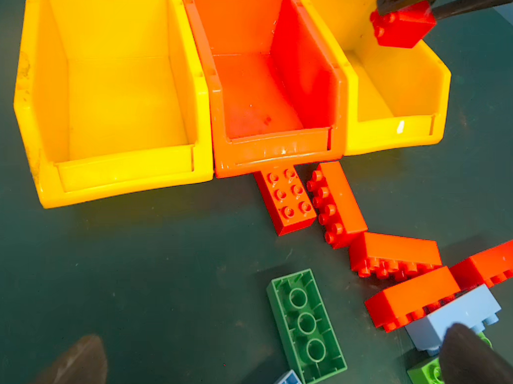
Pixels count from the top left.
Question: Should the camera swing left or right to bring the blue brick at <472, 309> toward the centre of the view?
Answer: Right

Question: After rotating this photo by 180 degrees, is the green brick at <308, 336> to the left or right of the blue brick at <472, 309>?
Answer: Right

